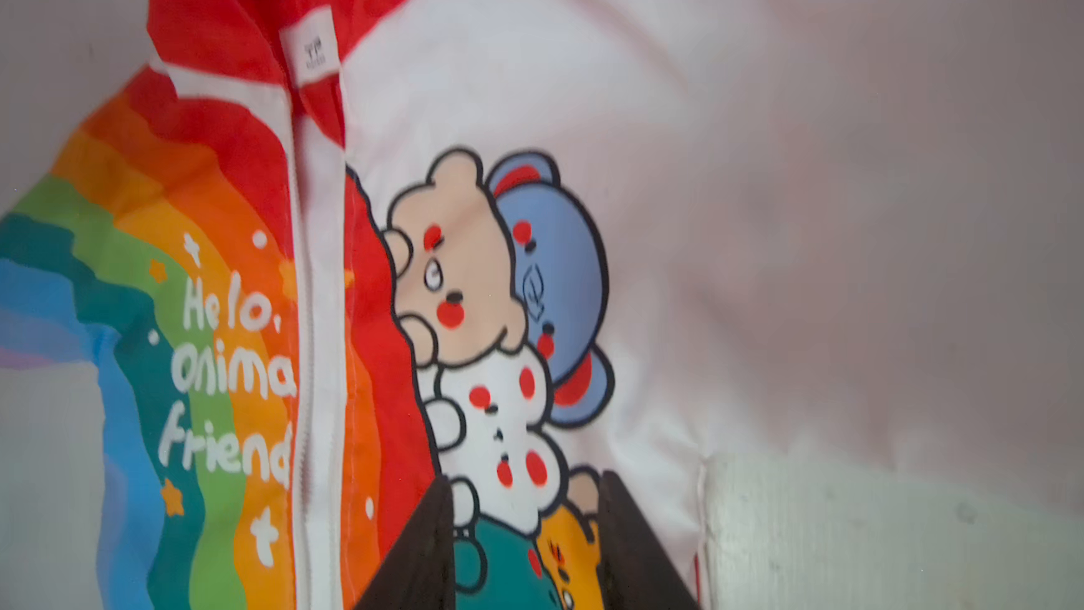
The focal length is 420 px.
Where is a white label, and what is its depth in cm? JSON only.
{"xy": [309, 37], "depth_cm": 22.7}
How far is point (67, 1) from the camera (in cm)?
35.2
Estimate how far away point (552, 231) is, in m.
0.171
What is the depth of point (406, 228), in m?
0.199
